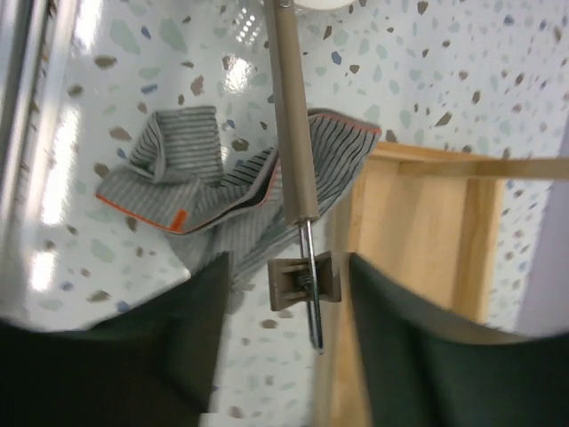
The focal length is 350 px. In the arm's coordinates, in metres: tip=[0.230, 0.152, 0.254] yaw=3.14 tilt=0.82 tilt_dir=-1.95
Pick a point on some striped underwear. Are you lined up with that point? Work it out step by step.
Striped underwear: at (172, 184)
Where the gripper would land, going straight down: (288, 260)
Gap right in the picture ≈ -0.033 m
Gap up in the picture ≈ 0.026 m
Picture right, in the arm's axes = (cos(yaw), sin(yaw)) = (cos(3.14), sin(3.14)) = (-1.000, 0.002)
Picture up, in the arm's axes = (-sin(yaw), cos(yaw)) = (-0.002, -1.000)
Move = gap right × picture right + gap up × picture up = -0.033 × (-1.000, 0.002) + 0.026 × (-0.002, -1.000) = (0.033, -0.026) m
Target = tip + move = (0.230, 0.152) + (0.033, -0.026) = (0.263, 0.126) m
Distance to move = √(0.033² + (-0.026)²) = 0.042 m
Lined up (within 0.02 m)? 0.042 ≥ 0.02, so no
